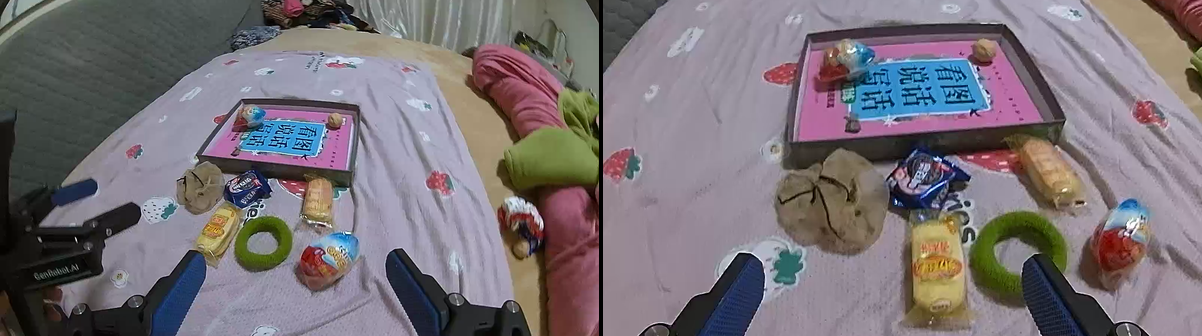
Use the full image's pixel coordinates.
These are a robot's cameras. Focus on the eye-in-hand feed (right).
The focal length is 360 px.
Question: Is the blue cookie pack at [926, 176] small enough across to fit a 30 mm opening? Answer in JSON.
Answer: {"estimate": false}

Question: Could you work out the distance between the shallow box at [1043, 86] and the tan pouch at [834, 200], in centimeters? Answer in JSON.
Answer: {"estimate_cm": 30.0}

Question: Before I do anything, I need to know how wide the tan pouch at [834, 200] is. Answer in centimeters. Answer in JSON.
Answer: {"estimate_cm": 10.5}

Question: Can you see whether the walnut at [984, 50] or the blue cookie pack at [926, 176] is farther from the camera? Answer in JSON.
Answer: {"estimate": "walnut"}

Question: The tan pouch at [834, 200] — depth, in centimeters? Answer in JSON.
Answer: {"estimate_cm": 29.5}

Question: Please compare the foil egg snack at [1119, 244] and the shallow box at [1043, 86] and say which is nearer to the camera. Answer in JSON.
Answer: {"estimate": "foil egg snack"}

